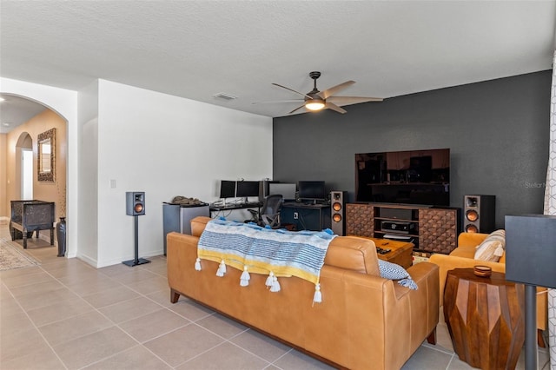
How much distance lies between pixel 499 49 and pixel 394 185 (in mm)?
2485

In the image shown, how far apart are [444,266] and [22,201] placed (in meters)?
7.53

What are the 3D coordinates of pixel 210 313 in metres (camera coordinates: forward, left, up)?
(2.93, 0.64, -1.22)

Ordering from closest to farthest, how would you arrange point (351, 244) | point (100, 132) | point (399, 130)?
1. point (351, 244)
2. point (100, 132)
3. point (399, 130)

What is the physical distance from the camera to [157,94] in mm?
5156

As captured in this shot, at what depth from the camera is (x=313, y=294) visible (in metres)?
1.96

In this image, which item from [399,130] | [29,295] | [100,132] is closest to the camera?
[29,295]

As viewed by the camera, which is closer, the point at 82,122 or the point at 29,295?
the point at 29,295

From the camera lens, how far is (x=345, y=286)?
1.81 meters

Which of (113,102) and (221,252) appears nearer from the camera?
(221,252)

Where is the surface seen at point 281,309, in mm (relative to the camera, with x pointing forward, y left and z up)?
(2148, -27, -867)

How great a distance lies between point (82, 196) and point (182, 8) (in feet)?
11.9

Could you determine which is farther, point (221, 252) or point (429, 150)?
point (429, 150)

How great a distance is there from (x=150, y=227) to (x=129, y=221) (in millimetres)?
363

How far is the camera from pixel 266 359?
7.20 ft

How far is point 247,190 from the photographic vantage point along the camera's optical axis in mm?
6492

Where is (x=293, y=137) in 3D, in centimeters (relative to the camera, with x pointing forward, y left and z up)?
(704, -35, 108)

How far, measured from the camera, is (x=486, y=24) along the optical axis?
2.91 m

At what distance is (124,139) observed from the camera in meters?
4.74

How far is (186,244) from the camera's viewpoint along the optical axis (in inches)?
115

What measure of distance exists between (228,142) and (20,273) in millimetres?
3903

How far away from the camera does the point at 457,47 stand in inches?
134

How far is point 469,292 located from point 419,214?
3.03 meters
